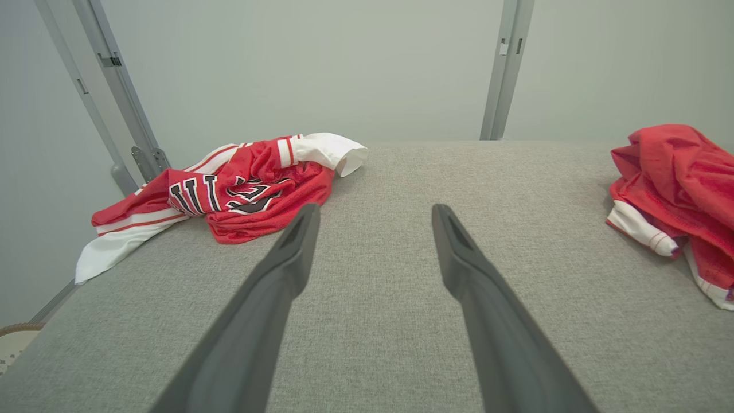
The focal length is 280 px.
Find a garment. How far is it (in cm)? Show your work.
Pixel: (248, 187)
Edge pixels: (95, 228), (361, 162)
Apparent size = √((361 − 95)² + (228 − 162)²) = 274 px
Physical size ≈ 30.3 cm
Distance = focal length × physical size / apparent size = 280 × 30.3 / 274 = 31.0 cm
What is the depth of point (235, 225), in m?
0.268
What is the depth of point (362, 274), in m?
0.232
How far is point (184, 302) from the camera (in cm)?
21.9
